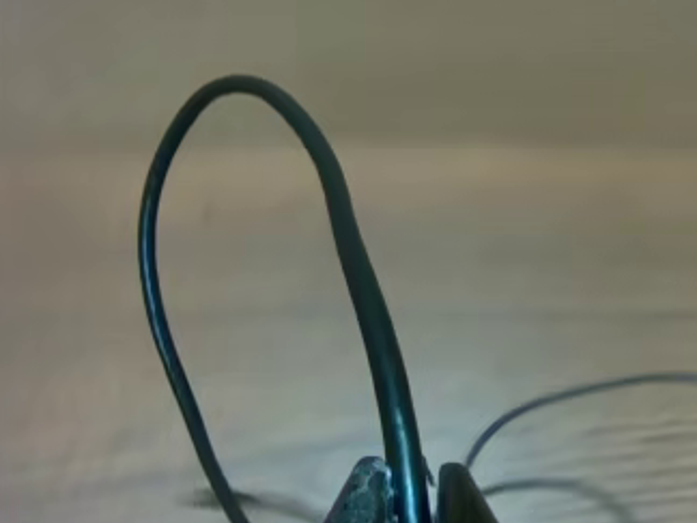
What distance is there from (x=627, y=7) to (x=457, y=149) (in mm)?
183

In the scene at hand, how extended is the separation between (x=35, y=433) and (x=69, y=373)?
0.045 m

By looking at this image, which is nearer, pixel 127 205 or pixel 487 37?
pixel 487 37

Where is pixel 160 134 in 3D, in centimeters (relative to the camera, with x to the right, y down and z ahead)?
(-15.8, -10.9, 61.2)

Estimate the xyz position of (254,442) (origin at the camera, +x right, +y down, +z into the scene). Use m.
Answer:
(-0.061, 0.121, 0.482)

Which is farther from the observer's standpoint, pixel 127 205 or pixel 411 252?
pixel 127 205

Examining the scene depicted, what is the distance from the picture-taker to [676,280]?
0.522m

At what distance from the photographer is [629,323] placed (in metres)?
0.506

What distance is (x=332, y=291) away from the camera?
53.9cm

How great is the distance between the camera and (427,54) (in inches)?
20.93

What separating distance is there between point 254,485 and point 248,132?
0.957ft

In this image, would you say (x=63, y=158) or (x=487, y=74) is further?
(x=63, y=158)

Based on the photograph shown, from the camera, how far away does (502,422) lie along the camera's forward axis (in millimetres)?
475

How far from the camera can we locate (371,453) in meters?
0.472

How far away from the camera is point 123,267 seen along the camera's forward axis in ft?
1.846

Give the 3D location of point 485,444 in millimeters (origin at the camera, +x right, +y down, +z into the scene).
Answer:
(93, 124, 469)

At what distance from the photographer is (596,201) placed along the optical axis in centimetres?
56.7

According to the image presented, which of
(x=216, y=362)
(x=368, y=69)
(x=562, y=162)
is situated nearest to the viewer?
(x=216, y=362)

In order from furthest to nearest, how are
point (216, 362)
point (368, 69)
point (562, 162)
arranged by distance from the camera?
1. point (562, 162)
2. point (368, 69)
3. point (216, 362)

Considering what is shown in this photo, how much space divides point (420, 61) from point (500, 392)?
259mm

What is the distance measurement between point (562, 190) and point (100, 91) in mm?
384

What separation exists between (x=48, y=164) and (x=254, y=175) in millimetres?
178

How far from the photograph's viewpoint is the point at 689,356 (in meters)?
0.489
